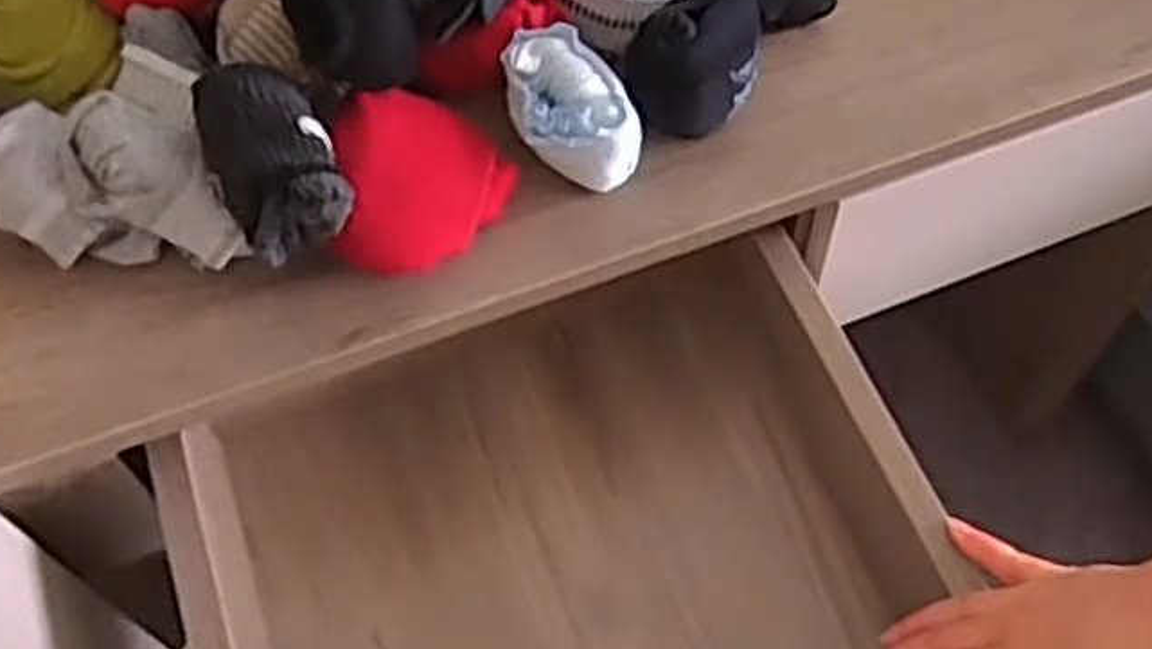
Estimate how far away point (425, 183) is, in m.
0.507
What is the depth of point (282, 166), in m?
0.474
